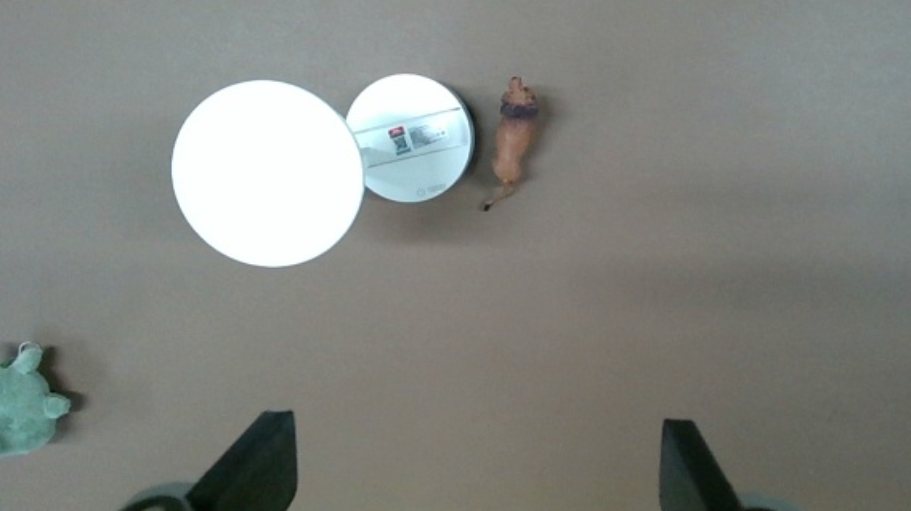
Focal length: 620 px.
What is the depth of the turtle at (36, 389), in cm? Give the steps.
Real size ≈ 10.9 cm
Opposite edges: (36, 343), (36, 449)
Size in pixels = 449 - 343 = 106 px
Depth = focal length · real size / size in pixels = 620 · 10.9 / 106 = 63.8 cm
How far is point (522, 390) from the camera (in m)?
0.642
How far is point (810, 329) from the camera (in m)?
0.625
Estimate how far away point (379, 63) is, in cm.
59.1
